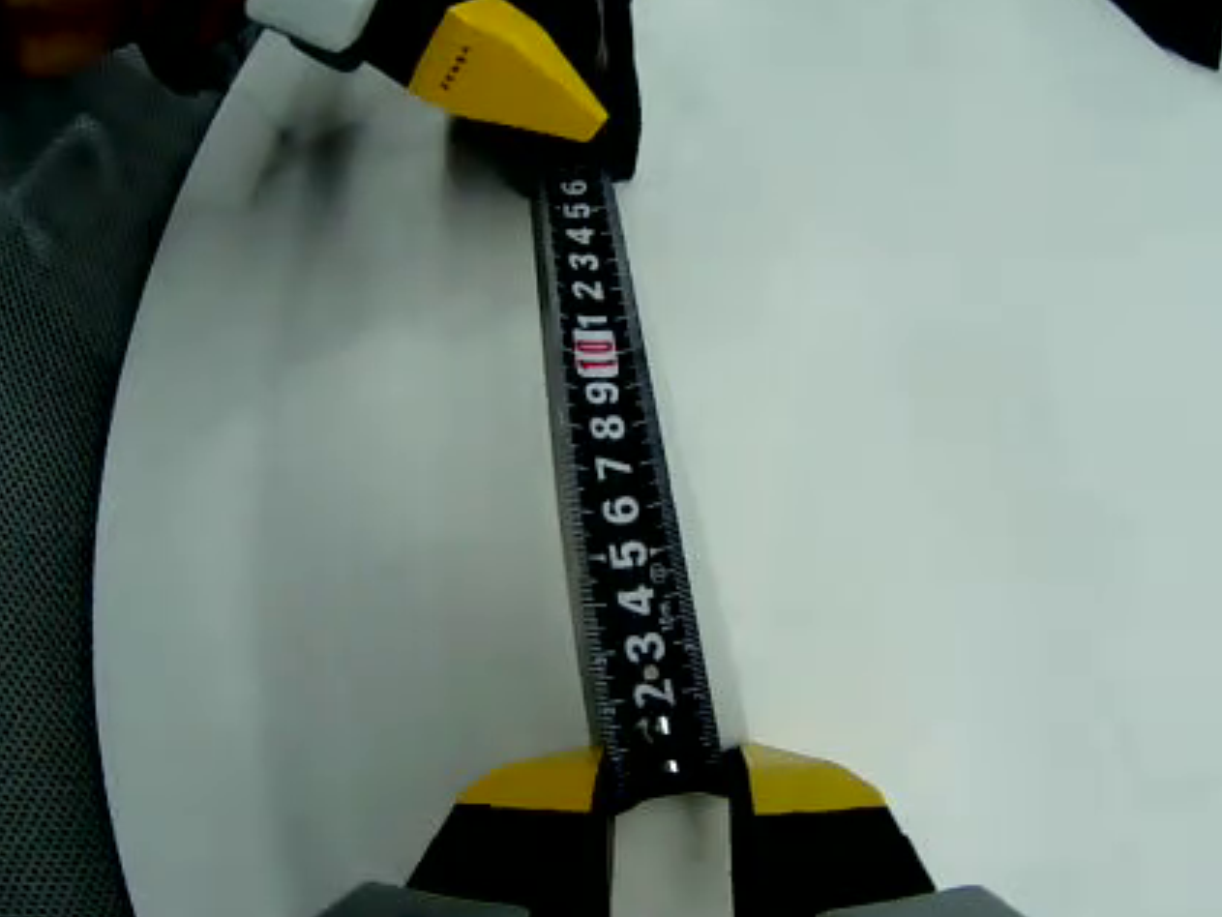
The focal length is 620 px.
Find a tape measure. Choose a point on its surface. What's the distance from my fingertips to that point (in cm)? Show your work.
Where the fingertips would meet: at (670, 743), depth ~ 12.5 cm
Tape measure: at (634, 602), depth ~ 12.2 cm
Ahead = object depth - fingertip depth = 12.2 - 12.5 = -0.3 cm
Right of the fingertips ~ -0.8 cm
Down from the fingertips ~ -3.3 cm
Total distance = sqrt(ahead**2 + right**2 + down**2) = sqrt((-0.3)**2 + (-0.8)**2 + (-3.3)**2) = 3.4 cm
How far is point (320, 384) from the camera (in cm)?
16.1
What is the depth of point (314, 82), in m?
0.221
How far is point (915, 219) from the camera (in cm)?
16.8
